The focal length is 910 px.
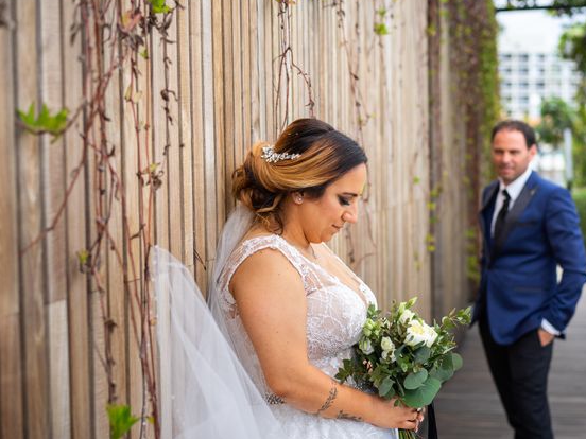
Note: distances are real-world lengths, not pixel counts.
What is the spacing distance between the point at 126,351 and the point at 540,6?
10.6 m

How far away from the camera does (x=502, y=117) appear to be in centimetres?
1156

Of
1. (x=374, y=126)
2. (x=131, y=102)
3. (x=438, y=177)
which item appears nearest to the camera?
(x=131, y=102)

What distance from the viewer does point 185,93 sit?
2.21 m

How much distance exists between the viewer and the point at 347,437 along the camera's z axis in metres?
2.35

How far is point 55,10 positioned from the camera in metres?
1.64

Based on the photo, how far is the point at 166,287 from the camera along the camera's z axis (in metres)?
2.08

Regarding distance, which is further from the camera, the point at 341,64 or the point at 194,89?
the point at 341,64

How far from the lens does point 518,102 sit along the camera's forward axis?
5562 centimetres

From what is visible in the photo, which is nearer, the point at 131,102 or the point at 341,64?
the point at 131,102

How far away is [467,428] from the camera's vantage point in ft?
17.7

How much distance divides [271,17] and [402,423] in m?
1.32

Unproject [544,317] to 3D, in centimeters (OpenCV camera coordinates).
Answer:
(113, 44, 407)

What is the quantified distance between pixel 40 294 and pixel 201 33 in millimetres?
958

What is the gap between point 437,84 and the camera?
6570 millimetres

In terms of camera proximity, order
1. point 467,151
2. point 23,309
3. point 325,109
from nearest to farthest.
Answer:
point 23,309, point 325,109, point 467,151

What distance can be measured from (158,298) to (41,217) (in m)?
0.50

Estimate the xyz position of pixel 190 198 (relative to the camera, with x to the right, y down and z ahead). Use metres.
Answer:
(-0.26, -0.05, 2.27)

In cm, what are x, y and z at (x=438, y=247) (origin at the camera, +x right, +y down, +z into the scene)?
(112, 22, 696)

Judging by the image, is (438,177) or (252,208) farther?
(438,177)

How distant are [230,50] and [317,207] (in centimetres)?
53

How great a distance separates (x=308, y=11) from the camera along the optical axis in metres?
3.33

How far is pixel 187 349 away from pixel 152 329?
10cm
